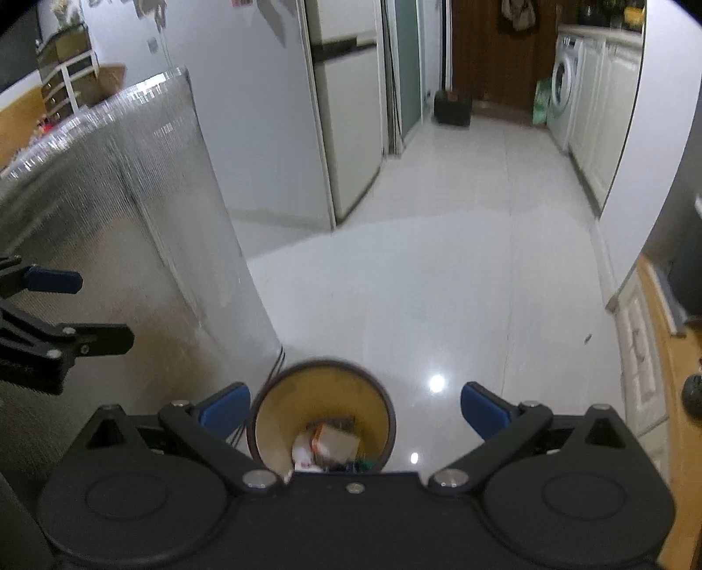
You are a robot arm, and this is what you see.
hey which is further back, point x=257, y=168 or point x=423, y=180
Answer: Point x=423, y=180.
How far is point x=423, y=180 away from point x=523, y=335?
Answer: 90.6cm.
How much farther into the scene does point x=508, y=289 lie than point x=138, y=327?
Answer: 58.2cm.
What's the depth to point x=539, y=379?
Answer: 76.2cm.
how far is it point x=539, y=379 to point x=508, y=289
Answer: 32.8cm.
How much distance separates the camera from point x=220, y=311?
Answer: 57.4cm.
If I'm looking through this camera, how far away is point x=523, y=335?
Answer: 85.8cm.
